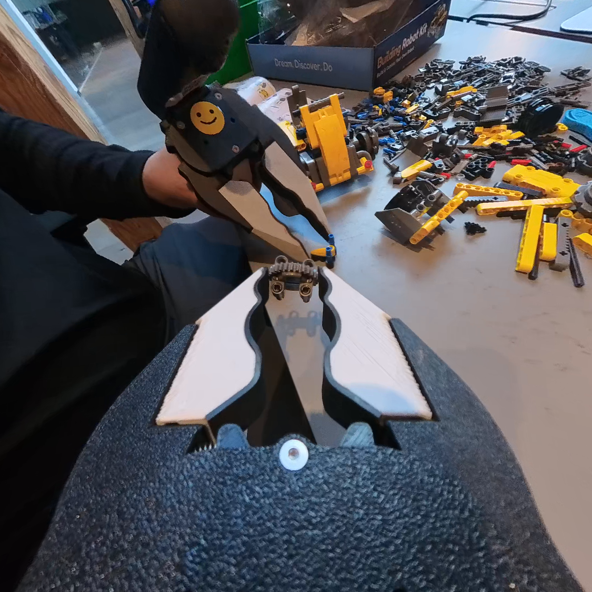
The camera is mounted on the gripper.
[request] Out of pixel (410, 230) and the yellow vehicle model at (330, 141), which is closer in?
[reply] pixel (410, 230)
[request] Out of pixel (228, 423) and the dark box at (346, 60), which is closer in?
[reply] pixel (228, 423)
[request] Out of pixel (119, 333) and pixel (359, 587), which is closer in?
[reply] pixel (359, 587)
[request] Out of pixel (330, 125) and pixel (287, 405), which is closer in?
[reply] pixel (287, 405)
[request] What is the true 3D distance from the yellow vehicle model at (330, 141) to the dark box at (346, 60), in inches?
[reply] about 11.1 in
